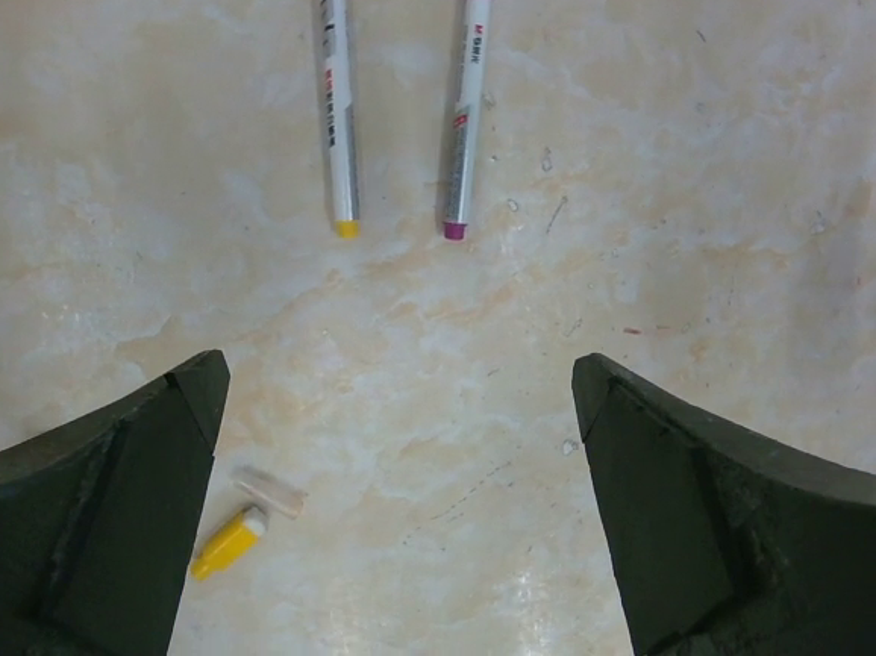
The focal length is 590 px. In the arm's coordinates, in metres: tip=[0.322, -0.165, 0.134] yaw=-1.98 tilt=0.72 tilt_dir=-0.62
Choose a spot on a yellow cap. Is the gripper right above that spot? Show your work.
Yellow cap: at (244, 531)
Spot straight below the gripper: (358, 291)
Error right in the picture ≈ -0.054 m
Error up in the picture ≈ -0.109 m
Picture right, in the arm's axes = (cos(yaw), sin(yaw)) = (cos(-1.98), sin(-1.98)) = (-0.398, -0.917)
Picture up, in the arm's axes = (-sin(yaw), cos(yaw)) = (0.917, -0.398)
Move = error right × picture right + error up × picture up = -0.054 × (-0.398, -0.917) + (-0.109) × (0.917, -0.398) = (-0.078, 0.093) m
Target = tip + move = (0.322, -0.165) + (-0.078, 0.093) = (0.244, -0.072) m
Length of the move = √((-0.078)² + 0.093²) = 0.121 m
Lined up (within 0.02 m)? 0.121 ≥ 0.02, so no
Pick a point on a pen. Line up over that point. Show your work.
Pen: at (459, 185)
Spot straight below the gripper: (358, 291)
Error right in the picture ≈ 0.043 m
Error up in the picture ≈ 0.046 m
Picture right, in the arm's axes = (cos(yaw), sin(yaw)) = (cos(-1.98), sin(-1.98)) = (-0.398, -0.917)
Picture up, in the arm's axes = (-sin(yaw), cos(yaw)) = (0.917, -0.398)
Move = error right × picture right + error up × picture up = 0.043 × (-0.398, -0.917) + 0.046 × (0.917, -0.398) = (0.025, -0.058) m
Target = tip + move = (0.322, -0.165) + (0.025, -0.058) = (0.347, -0.223) m
Length of the move = √(0.025² + (-0.058)²) = 0.063 m
Lined up before the move (within 0.02 m)? 0.063 ≥ 0.02, so no
